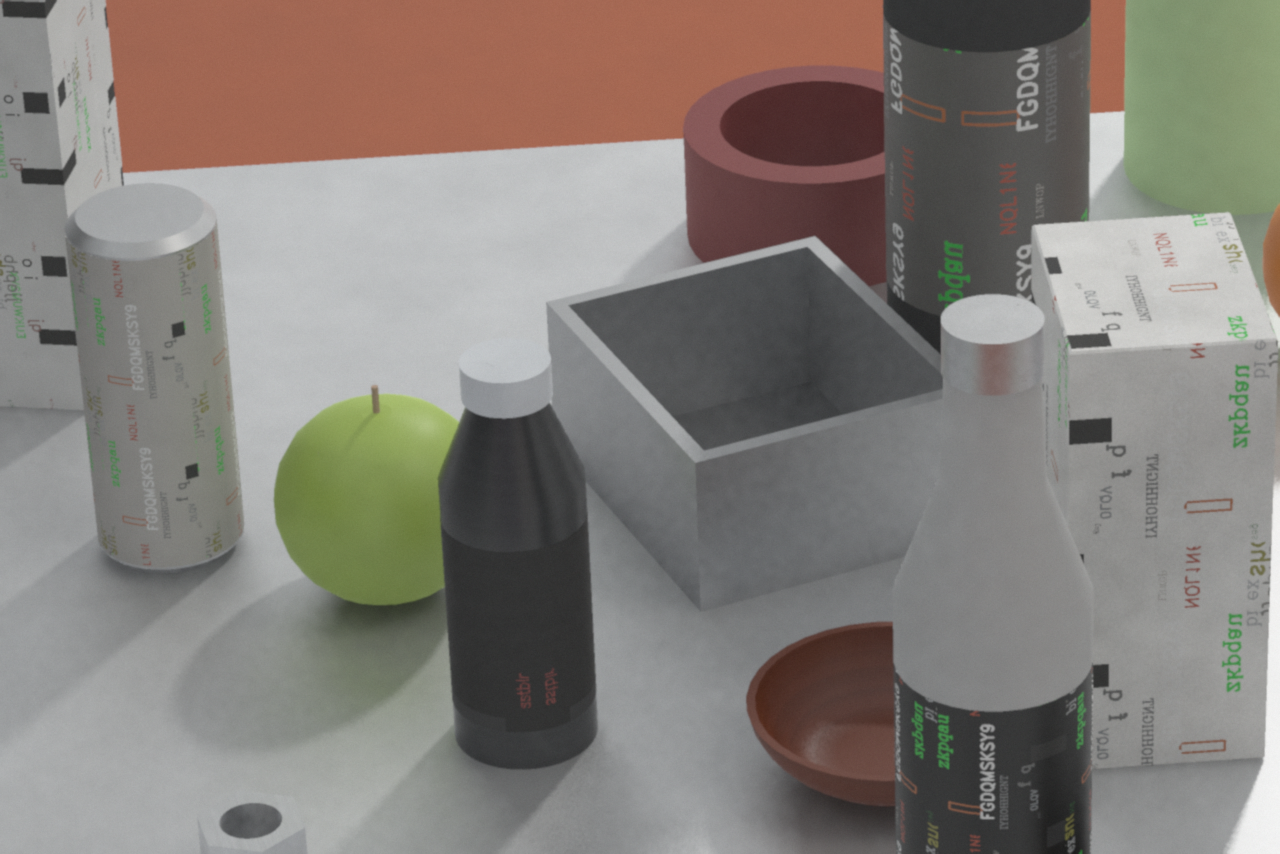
the can located at (155, 376) depth from viewpoint ... 1.7 m
the bin located at (741, 384) camera range ... 1.8 m
straight-line distance the bottle located at (516, 566) to the can located at (155, 376) ... 0.2 m
depth at the bottle located at (516, 566) ... 1.6 m
distant one of the point at (1080, 547), the point at (763, 217) ... the point at (763, 217)
